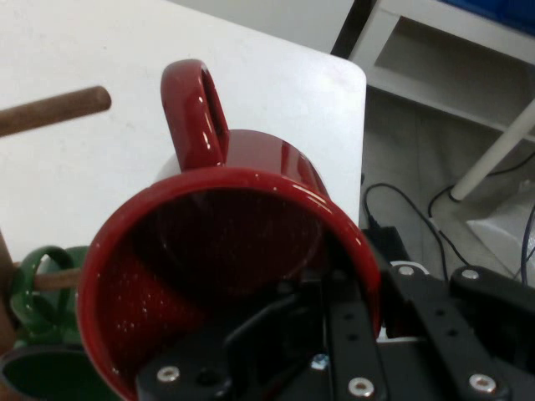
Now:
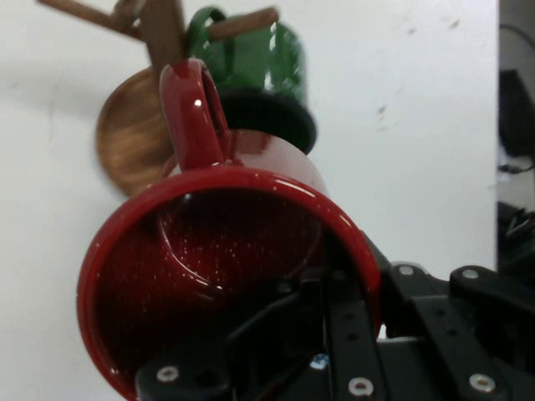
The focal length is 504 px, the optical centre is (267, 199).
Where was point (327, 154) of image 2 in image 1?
hidden
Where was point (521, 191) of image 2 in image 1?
hidden
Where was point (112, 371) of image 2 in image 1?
moved
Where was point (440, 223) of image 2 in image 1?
out of view
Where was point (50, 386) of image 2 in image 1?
out of view
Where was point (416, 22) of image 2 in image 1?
hidden
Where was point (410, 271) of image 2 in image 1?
on the gripper
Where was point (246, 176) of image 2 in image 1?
moved
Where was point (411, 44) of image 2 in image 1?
hidden
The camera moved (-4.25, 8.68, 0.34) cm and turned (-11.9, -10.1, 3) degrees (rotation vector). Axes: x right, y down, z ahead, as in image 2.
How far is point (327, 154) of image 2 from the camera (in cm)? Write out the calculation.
Same point in image 1: hidden, so can't triangulate
Depth by eye ≈ 42.7 cm
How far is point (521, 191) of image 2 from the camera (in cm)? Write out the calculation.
Same point in image 1: hidden, so can't triangulate
Depth by eye ≈ 104.4 cm
